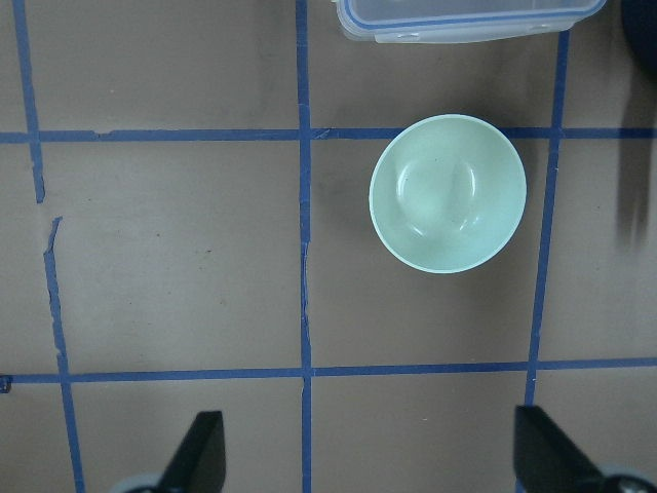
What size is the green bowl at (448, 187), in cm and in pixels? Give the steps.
Real span: about 13.5 cm
Opposite edges: (447, 115), (447, 272)
Span in pixels = 272 - 115 = 157 px
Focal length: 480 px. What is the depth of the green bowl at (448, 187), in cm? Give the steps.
Distance = focal length * real span / span in pixels = 480 * 13.5 / 157 = 41.3 cm
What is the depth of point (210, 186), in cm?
45.2
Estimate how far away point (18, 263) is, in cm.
46.0
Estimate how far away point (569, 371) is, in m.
0.510
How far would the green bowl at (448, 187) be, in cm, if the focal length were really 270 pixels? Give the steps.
Distance = focal length * real span / span in pixels = 270 * 13.5 / 157 = 23.2 cm
